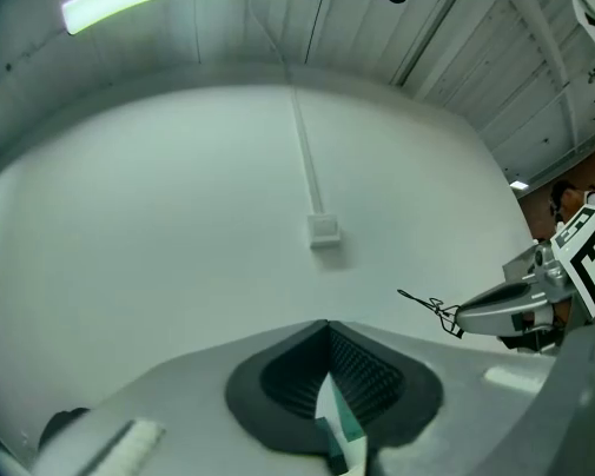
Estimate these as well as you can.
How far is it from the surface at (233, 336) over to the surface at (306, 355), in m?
about 0.400 m
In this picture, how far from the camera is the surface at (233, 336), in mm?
about 403 mm
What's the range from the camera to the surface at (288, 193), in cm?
about 54.5 cm
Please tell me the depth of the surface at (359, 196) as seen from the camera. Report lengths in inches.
about 22.9 in
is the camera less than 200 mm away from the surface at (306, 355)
yes
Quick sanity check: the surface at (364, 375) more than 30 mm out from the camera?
yes
